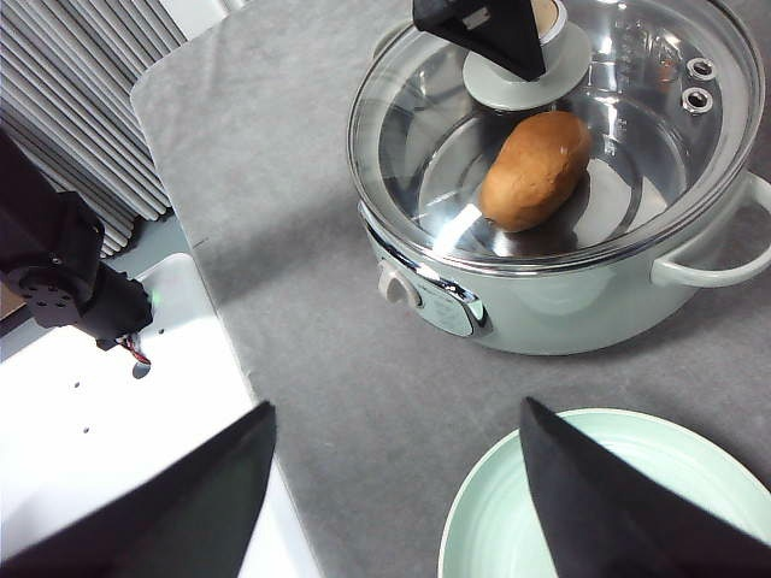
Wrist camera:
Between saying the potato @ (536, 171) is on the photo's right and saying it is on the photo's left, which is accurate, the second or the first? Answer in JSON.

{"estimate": "the first"}

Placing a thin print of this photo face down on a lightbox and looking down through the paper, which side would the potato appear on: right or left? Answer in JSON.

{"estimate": "left"}

